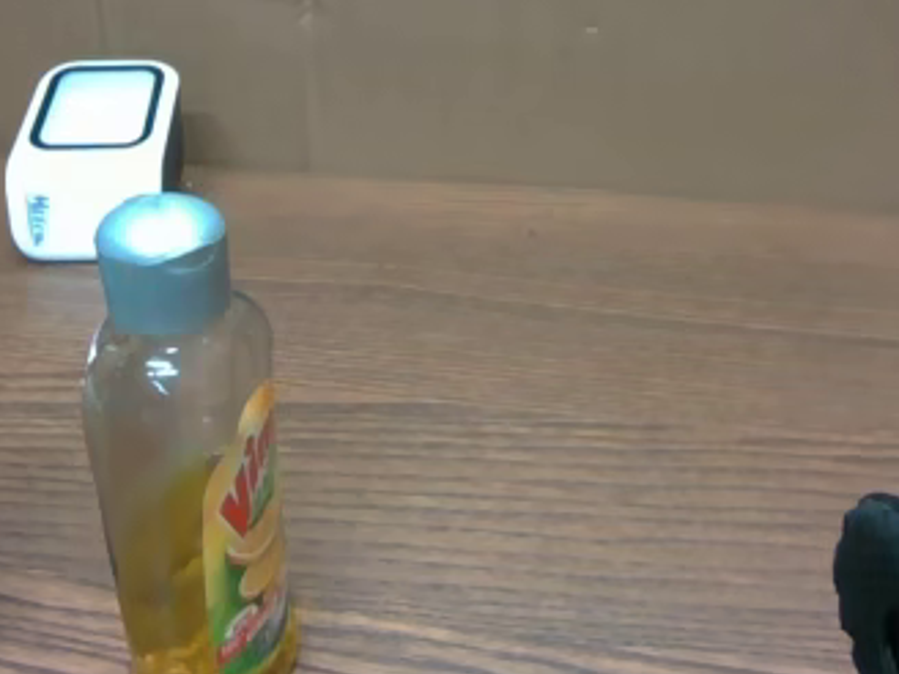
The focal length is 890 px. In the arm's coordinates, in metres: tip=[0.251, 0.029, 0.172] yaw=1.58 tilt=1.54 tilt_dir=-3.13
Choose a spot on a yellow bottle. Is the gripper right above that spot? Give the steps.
Yellow bottle: at (176, 393)
Where the gripper would land: below the image
Gap right in the image ≈ -0.057 m
Gap up in the image ≈ 0.104 m
Image right, in the arm's axes = (cos(yaw), sin(yaw)) = (cos(1.58), sin(1.58)) = (-0.009, 1.000)
Image up, in the arm's axes = (-sin(yaw), cos(yaw)) = (-1.000, -0.009)
Move = gap right · image right + gap up · image up = -0.057 · (-0.009, 1.000) + 0.104 · (-1.000, -0.009) = (-0.103, -0.058) m
Target = tip + move = (0.251, 0.029) + (-0.103, -0.058) = (0.148, -0.029) m
Distance to move = √((-0.103)² + (-0.058)²) = 0.118 m
Lined up (within 0.02 m)? 0.118 ≥ 0.02, so no
